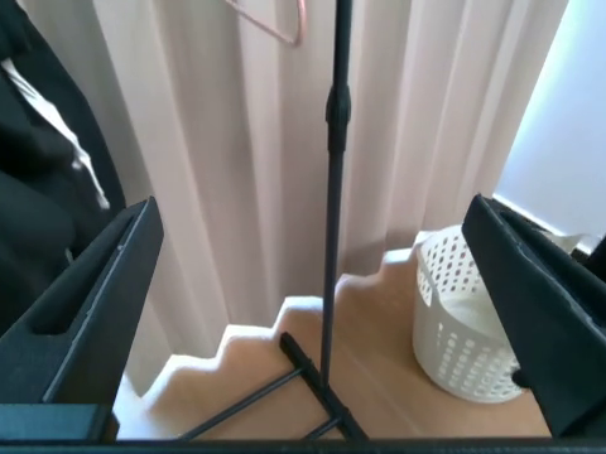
1. Distance of the spot at pixel (x=514, y=114) from the lens, in centimeters? Just the number.
135.2
2. How far back from the lens is the spot at pixel (x=566, y=146), in centimeters? Just the number.
132.3
3. Which of the spot at pixel (x=222, y=19) and the spot at pixel (x=421, y=355) is at the greater distance from the camera?
spot at pixel (x=421, y=355)
